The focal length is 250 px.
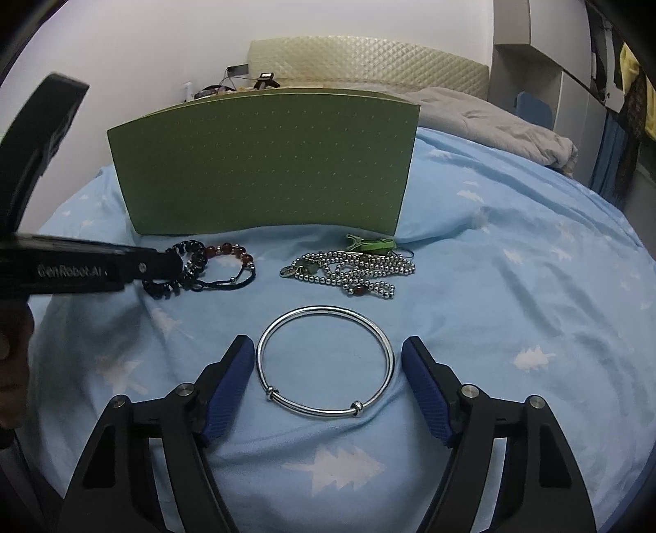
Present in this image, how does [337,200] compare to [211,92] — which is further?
[211,92]

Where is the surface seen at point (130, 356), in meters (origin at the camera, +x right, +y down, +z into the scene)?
(-0.107, 0.046, 0.101)

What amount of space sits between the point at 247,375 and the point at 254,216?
11.8 centimetres

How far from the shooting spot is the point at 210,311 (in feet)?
0.43

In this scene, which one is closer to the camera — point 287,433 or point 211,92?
point 287,433

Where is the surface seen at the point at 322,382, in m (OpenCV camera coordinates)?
(-0.001, 0.048, 0.104)

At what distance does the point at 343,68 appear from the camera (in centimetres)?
126.4

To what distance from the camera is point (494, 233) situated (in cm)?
20.4

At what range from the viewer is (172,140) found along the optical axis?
136 mm

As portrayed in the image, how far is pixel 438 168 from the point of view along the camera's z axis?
332 mm

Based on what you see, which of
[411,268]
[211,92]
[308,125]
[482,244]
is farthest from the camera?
[211,92]

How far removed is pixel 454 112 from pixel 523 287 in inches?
28.49

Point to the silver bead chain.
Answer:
(353, 271)

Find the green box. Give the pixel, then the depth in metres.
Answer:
(267, 165), 0.152 metres

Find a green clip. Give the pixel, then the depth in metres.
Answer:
(370,244), 0.174 metres

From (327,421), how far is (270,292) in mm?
82

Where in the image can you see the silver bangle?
(326, 360)

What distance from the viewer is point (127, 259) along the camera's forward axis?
0.291ft

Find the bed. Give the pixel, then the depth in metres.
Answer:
[513,288], 0.149 metres

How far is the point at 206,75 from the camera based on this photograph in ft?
4.29

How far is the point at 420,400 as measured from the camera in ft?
0.28

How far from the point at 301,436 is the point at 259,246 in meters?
0.13
